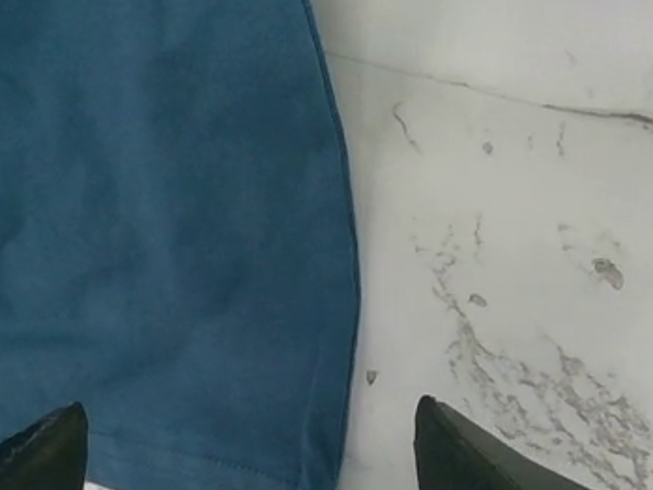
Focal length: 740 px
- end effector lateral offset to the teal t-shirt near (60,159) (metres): left 0.05
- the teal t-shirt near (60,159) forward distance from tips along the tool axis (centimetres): 7
